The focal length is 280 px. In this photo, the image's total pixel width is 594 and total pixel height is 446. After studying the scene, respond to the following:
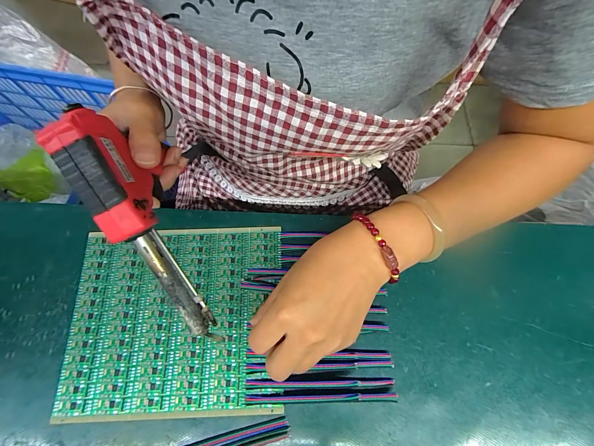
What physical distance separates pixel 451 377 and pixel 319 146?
0.765ft

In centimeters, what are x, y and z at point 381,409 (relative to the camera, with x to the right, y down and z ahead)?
(7.2, 16.1, 24.0)

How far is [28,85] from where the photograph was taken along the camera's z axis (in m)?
0.806

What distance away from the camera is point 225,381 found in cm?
24.3

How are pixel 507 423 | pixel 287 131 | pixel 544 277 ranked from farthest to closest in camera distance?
pixel 544 277, pixel 507 423, pixel 287 131

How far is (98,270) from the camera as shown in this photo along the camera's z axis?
27.2 centimetres

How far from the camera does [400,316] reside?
0.865 feet

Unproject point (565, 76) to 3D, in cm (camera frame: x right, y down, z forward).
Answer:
(17.9, -9.8, 18.6)

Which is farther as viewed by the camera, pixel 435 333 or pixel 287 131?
pixel 435 333

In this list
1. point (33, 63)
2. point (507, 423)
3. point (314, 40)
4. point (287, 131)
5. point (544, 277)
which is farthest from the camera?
point (33, 63)

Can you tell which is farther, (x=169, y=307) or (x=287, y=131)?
(x=169, y=307)

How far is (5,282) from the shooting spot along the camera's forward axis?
267mm

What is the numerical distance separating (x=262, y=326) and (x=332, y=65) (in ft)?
0.592

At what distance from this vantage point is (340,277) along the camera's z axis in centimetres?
20.3

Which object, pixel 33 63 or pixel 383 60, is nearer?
pixel 383 60

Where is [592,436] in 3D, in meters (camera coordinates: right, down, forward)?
(0.248, 0.179, 0.234)

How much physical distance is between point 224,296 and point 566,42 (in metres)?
0.310

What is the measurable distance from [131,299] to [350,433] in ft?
0.752

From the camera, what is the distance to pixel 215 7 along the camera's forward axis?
0.170 m

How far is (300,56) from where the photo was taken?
176 mm

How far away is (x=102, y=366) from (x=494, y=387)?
34.7cm

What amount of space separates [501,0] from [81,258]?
370mm

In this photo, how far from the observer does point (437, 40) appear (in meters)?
0.175
